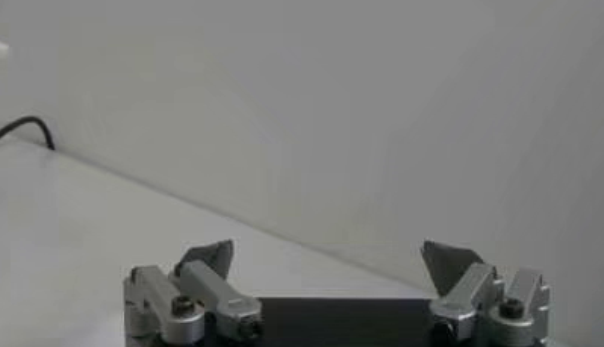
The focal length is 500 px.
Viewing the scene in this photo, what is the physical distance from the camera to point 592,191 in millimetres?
462

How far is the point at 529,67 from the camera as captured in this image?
44.5 cm

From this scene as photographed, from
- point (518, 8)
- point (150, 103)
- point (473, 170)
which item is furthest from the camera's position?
point (150, 103)

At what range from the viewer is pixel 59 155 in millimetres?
577

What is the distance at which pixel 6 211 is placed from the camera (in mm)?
447

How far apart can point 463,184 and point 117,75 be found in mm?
388

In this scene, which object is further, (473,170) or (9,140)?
(9,140)

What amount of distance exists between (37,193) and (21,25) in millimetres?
211

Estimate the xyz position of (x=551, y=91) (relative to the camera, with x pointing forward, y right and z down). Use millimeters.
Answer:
(446, 229, -75)

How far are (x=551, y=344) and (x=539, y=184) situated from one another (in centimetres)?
16.4

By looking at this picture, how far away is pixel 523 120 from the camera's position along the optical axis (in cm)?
45.9

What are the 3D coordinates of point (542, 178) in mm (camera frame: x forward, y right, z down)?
(470, 229, 4)

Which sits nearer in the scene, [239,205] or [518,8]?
[518,8]

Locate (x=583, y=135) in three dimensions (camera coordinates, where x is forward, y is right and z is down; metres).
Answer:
(0.450, 0.259, -0.035)

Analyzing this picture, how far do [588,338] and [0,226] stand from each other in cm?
56.0

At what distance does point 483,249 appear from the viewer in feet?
1.648

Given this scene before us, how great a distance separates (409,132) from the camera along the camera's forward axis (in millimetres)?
487

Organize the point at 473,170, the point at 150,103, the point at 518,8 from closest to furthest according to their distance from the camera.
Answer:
1. the point at 518,8
2. the point at 473,170
3. the point at 150,103

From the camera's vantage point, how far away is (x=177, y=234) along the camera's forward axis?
497 millimetres

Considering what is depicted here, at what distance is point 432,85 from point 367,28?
0.084 meters

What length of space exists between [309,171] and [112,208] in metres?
0.203

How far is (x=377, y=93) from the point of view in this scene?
0.483 meters

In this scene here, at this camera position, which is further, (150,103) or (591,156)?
(150,103)
